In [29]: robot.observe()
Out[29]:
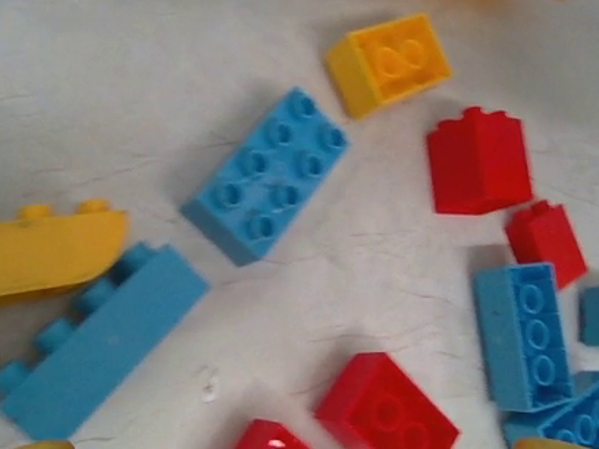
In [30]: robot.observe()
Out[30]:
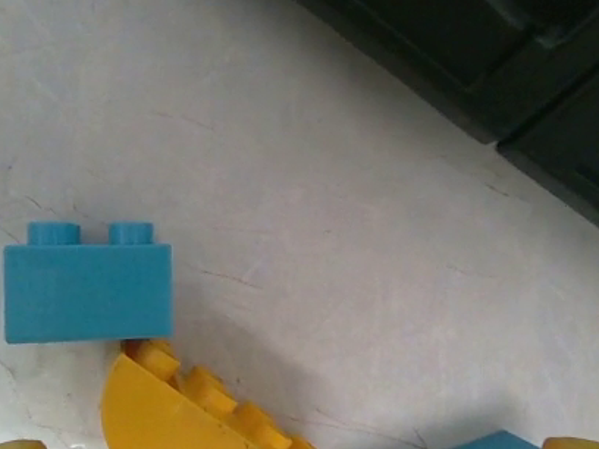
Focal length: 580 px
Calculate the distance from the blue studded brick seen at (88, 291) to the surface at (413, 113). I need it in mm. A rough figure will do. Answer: ~104 mm.
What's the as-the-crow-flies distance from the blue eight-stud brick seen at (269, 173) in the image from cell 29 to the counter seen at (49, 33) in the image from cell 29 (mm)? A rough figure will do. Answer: ~89 mm.
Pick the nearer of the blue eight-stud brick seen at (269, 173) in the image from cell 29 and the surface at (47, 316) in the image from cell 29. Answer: The surface at (47, 316) in the image from cell 29.
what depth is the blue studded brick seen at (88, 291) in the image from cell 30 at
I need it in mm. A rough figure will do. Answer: ~111 mm.
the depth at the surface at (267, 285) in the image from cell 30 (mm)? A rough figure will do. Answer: ~155 mm.
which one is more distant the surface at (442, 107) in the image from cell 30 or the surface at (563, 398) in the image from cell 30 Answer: The surface at (563, 398) in the image from cell 30.
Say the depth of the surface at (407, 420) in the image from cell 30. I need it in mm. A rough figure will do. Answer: ~166 mm.
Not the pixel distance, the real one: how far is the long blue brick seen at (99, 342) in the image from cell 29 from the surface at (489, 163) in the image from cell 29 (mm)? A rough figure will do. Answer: ~176 mm.
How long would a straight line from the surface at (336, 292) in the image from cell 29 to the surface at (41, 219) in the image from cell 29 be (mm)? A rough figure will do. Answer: ~121 mm.
